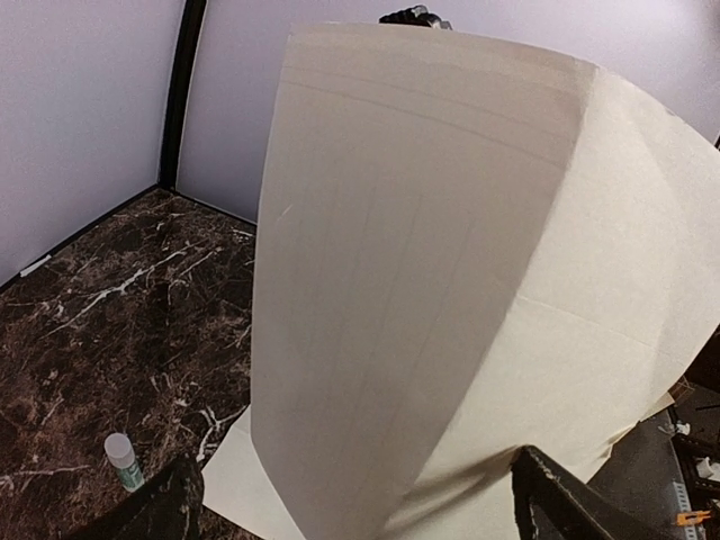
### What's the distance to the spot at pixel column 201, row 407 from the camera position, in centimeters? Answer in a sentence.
The distance from the camera to the spot at pixel column 201, row 407 is 39.7 cm.

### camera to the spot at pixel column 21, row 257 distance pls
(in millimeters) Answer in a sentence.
Relative to the camera, the spot at pixel column 21, row 257 sits at a depth of 445 mm.

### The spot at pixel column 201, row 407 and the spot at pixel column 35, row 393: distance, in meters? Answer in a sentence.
A straight line from the spot at pixel column 201, row 407 to the spot at pixel column 35, row 393 would be 0.204 m long.

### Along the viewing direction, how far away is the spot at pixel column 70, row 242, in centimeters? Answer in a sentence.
The range from the camera to the spot at pixel column 70, row 242 is 51.7 cm.

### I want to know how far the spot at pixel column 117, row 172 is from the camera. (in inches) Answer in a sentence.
Measured from the camera, the spot at pixel column 117, row 172 is 24.3 in away.

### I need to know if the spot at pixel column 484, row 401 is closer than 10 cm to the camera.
Yes.

